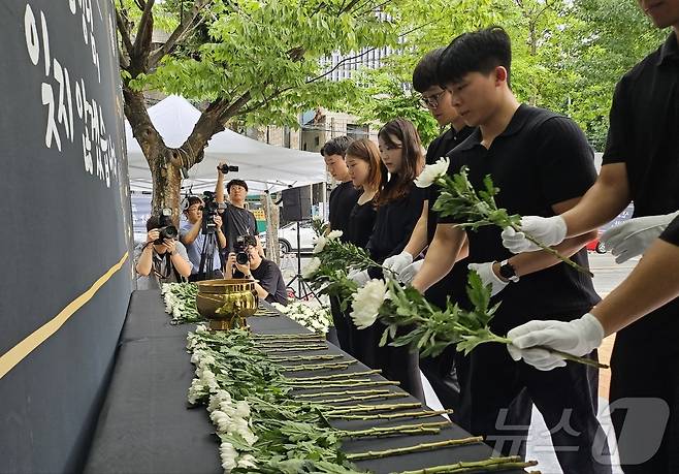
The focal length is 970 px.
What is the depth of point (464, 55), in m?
2.86
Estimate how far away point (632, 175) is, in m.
2.53
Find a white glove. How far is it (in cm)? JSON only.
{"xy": [554, 339], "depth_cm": 220.9}
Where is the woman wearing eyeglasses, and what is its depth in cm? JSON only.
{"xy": [395, 237], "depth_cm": 382.1}
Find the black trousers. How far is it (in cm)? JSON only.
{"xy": [446, 358], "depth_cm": 349.4}
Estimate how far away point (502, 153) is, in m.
2.91
